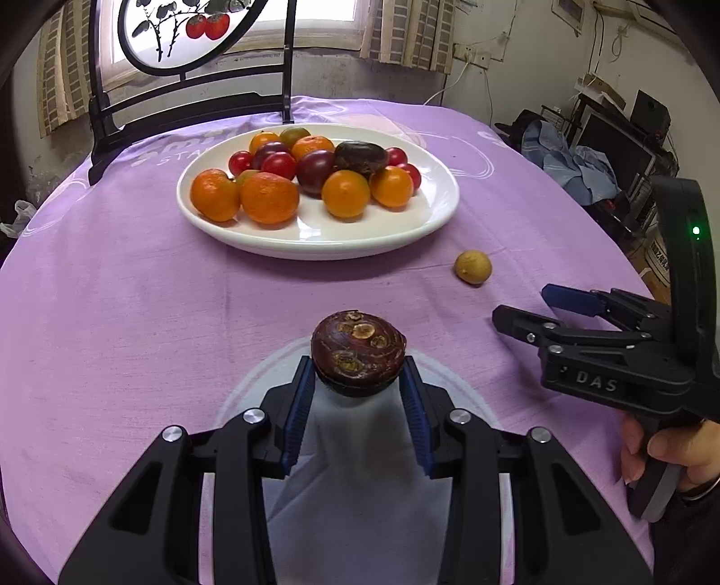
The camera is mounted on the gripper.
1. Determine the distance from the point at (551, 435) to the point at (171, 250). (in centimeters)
25.2
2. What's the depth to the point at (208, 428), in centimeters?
11.3
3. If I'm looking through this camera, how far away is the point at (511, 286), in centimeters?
20.0
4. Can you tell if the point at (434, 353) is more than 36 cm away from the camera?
Nope
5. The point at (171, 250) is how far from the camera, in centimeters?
18.3
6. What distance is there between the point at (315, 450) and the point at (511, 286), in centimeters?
18.7
